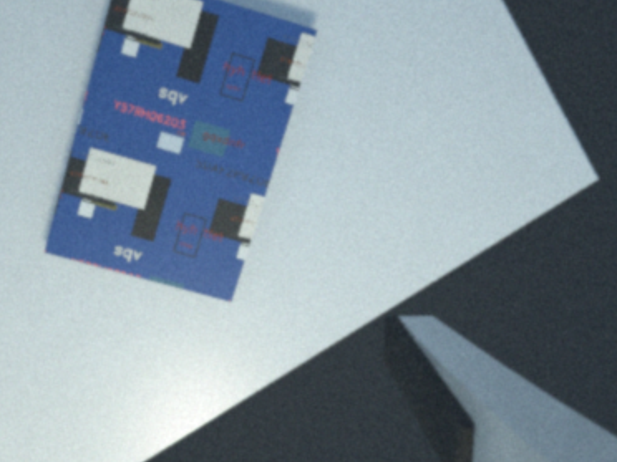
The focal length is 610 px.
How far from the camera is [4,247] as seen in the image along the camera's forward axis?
1.290 feet

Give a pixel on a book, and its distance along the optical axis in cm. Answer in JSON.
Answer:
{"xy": [178, 136], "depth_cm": 38.6}

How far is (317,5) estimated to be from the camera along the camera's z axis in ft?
1.276

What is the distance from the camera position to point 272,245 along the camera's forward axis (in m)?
0.428

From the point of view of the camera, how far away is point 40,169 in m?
0.384

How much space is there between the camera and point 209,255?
0.411 meters

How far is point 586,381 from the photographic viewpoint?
1.423 m

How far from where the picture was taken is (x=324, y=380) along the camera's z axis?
51.73 inches

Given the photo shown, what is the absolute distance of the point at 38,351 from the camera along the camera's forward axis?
0.417 metres

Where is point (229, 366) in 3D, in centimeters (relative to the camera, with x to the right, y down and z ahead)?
(-5.8, 9.7, 44.6)

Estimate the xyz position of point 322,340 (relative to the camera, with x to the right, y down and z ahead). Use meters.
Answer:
(0.008, 0.077, 0.454)
